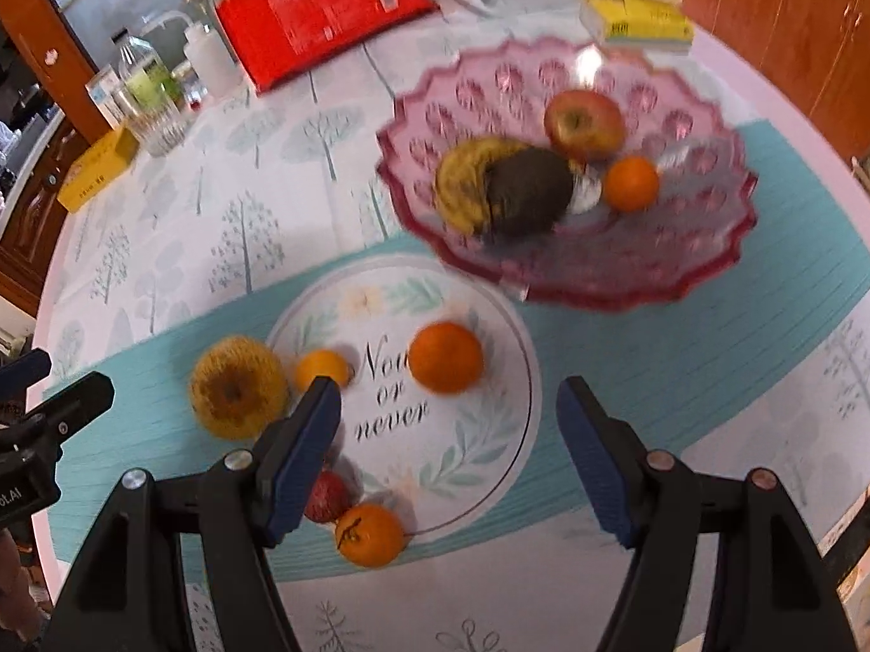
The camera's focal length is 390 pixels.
If this picture were rotated 90 degrees clockwise, which of the red apple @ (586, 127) or the orange @ (445, 353) would be further left?
Answer:
the orange
A speaker who always confuses left and right asks for 'the left one' of the red apple and the orange @ (445, 353) in this picture. Which do they actually want, the red apple or the orange @ (445, 353)?
Answer:
the red apple
If the goal is to get the red apple farther from the photo's vertical midline, should I tap its left or right side?
Answer:
left
Which of the red apple or the orange @ (445, 353) survives longer if the picture is cropped upward from its bottom?
Answer:
the red apple
